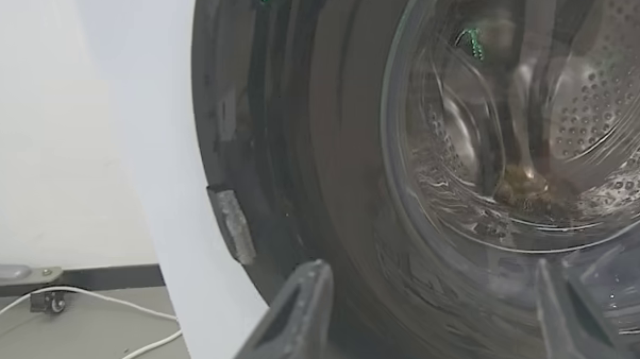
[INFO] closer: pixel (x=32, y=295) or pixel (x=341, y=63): pixel (x=341, y=63)
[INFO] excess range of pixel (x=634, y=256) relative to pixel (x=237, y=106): 6.7 centimeters
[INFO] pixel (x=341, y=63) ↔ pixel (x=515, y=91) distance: 13.6 centimeters
